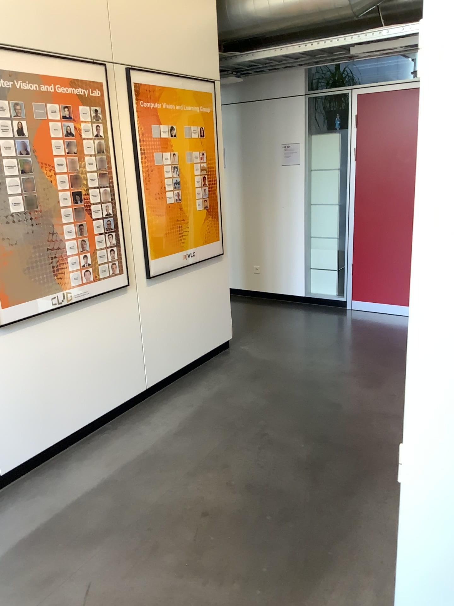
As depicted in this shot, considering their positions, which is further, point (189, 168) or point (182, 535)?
point (189, 168)

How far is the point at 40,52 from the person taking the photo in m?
2.52

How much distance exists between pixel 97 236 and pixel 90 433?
119cm

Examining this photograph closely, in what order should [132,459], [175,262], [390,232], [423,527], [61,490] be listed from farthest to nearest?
[390,232] → [175,262] → [132,459] → [61,490] → [423,527]

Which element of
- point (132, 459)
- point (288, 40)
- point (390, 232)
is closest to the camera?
point (132, 459)

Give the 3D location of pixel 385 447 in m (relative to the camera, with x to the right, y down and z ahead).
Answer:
(0.89, 0.84, 2.80)

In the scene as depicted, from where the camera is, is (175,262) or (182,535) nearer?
(182,535)

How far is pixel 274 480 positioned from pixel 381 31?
10.9 ft

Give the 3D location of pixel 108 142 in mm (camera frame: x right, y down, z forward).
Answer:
(-693, -911, 2975)

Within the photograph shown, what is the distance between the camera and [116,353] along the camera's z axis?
10.6 ft

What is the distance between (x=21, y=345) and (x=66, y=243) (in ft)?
1.94

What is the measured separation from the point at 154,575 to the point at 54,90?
2330 mm

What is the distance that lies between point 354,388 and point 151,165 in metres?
2.05

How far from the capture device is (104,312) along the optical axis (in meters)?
3.09

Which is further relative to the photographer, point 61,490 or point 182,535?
point 61,490

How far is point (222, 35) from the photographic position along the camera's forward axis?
4211 millimetres

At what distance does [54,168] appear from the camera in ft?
8.63

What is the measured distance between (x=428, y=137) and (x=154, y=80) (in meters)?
2.77

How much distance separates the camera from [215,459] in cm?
277

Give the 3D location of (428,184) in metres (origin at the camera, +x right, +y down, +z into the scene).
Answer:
(0.33, -0.18, 0.83)

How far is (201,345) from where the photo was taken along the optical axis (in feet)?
13.3

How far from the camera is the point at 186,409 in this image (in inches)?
131

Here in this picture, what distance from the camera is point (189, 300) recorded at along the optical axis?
3.85 meters
